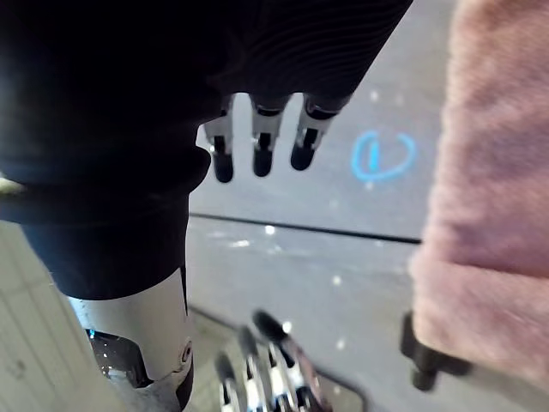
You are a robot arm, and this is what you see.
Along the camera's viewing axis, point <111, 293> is 6.5 centimeters out.
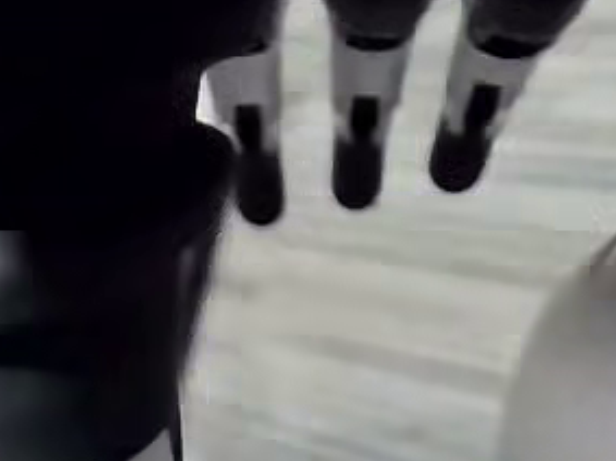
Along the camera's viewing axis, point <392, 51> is 11.5 centimeters out.
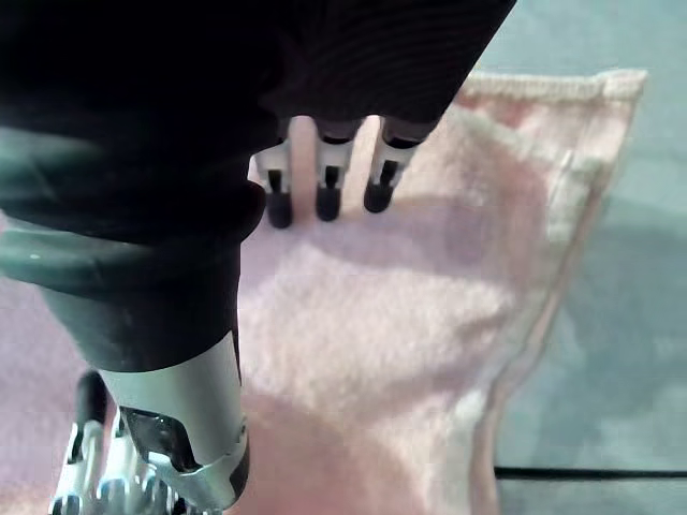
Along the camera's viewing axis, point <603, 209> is 21.3 centimeters out.
